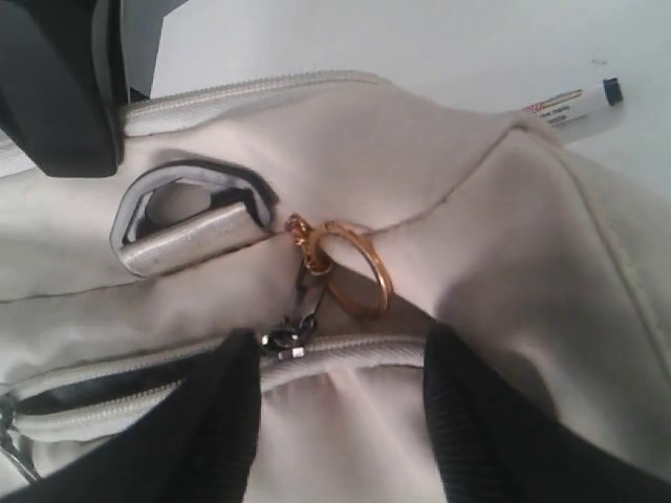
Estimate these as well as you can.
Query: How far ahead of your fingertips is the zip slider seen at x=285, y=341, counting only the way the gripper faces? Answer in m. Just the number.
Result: 0.016
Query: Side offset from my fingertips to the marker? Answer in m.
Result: right 0.117
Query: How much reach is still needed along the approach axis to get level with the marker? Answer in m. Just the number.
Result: 0.172
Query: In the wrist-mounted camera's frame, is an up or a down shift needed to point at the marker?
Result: up
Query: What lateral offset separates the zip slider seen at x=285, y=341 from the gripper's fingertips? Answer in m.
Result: left 0.014
